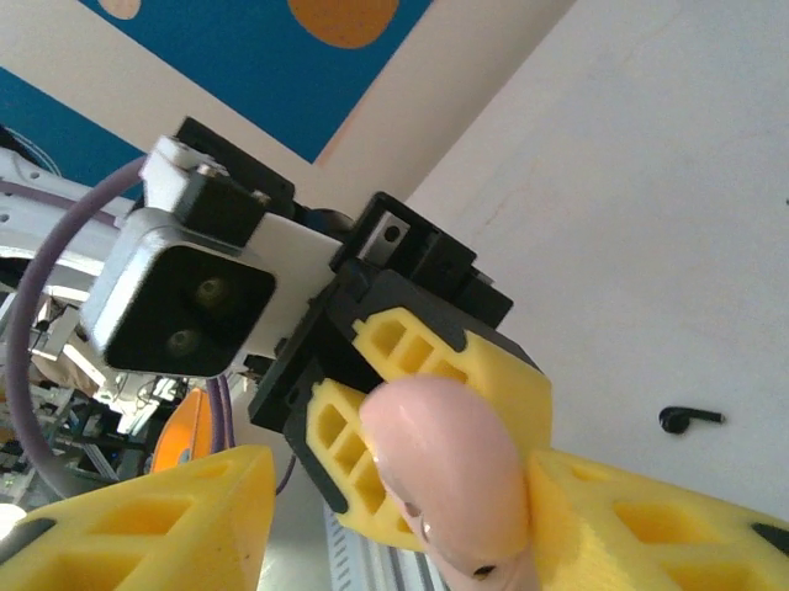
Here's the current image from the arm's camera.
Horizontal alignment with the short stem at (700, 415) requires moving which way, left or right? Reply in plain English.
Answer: My answer: right.
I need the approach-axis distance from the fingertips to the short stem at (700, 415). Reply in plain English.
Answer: 0.150 meters along the approach axis.
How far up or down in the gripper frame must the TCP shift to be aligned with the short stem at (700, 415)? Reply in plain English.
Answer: It's 0.114 meters down in the gripper's frame.
